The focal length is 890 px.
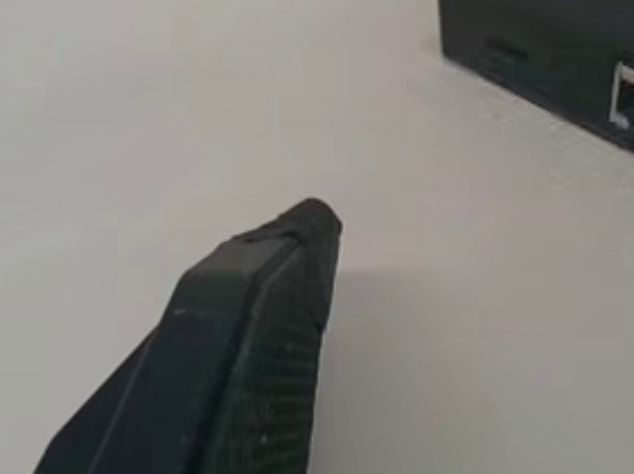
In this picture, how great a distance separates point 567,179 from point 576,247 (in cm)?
1.4

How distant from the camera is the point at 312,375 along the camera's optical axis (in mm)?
101

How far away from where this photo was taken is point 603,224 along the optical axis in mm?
125

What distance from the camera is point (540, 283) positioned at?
11.9 centimetres

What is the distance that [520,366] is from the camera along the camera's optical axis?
0.358 feet

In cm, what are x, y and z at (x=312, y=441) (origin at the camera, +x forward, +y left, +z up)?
(10.3, 0.0, -2.3)

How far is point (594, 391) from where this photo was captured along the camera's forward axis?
0.105 metres

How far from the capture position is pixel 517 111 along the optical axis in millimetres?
144

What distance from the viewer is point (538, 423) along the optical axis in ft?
0.338

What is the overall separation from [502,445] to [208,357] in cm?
4.5

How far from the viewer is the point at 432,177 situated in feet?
0.447

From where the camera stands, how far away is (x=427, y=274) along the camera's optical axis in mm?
122

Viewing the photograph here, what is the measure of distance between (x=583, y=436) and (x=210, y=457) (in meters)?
0.053

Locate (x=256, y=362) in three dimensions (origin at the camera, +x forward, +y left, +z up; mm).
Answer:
(74, 5, -10)

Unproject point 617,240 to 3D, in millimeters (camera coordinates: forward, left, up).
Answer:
(123, -42, -1)
